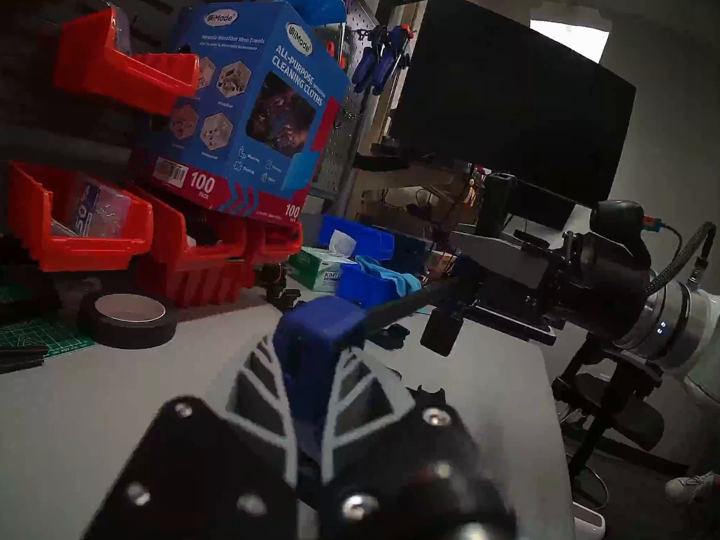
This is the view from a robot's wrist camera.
From the camera, how far is the black tape roll?
(A) 0.08 metres
(B) 0.35 metres
(C) 0.03 metres
(D) 0.16 metres

(B)

What width must the gripper clear to close on the black tape roll?
(A) 0.05 metres
(B) 0.10 metres

(B)

